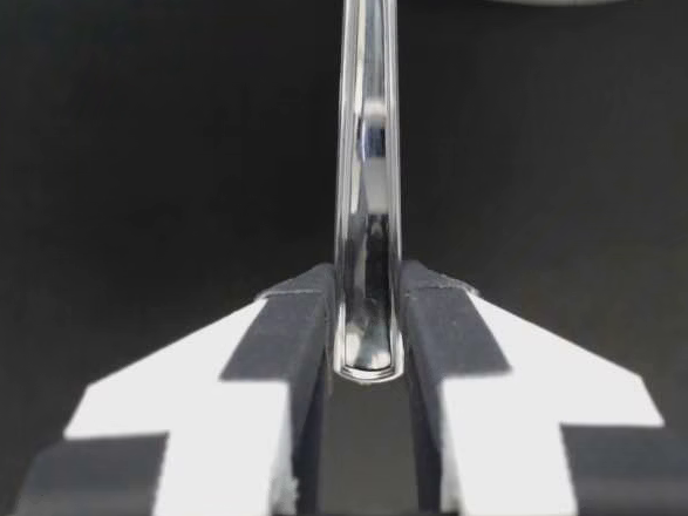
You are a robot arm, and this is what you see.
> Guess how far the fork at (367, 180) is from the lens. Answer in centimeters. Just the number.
13.9
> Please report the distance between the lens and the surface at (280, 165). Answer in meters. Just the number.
0.191
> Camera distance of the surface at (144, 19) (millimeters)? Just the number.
176
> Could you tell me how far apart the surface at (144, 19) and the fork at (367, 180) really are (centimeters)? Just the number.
7.5
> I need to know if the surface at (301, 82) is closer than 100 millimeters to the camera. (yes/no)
no
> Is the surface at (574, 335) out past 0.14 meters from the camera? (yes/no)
yes
